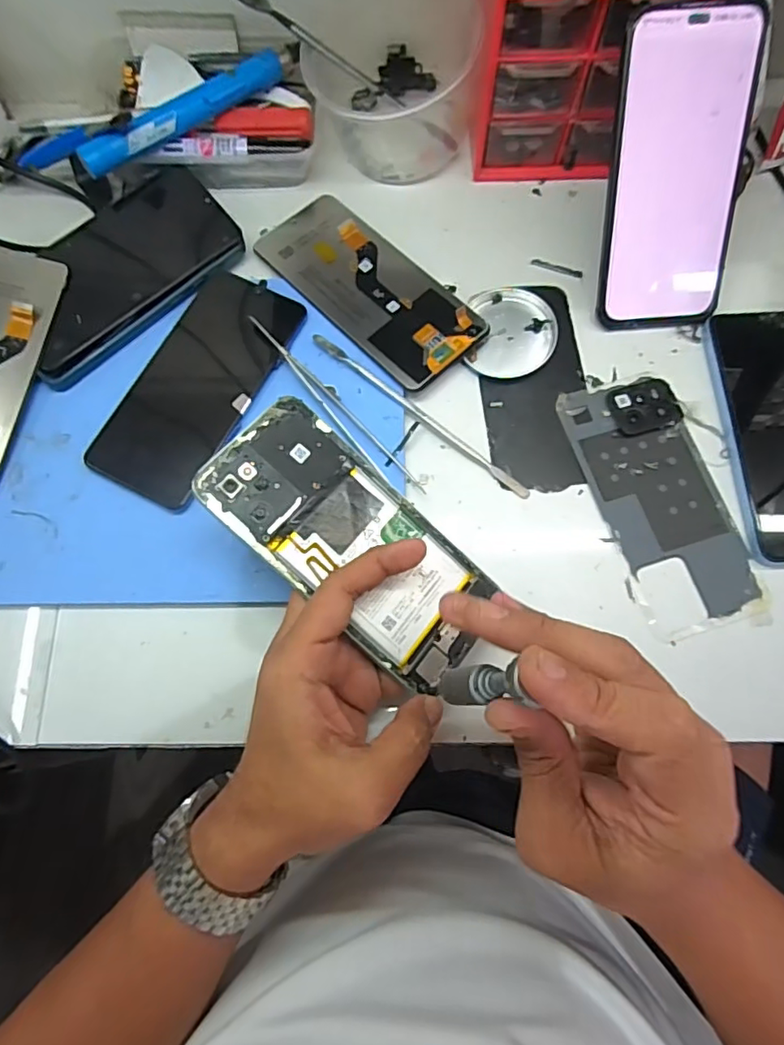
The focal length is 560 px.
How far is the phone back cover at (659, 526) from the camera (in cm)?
34.2
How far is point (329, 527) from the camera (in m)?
0.29
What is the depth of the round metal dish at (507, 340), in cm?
37.0
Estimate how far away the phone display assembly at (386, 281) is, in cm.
38.0
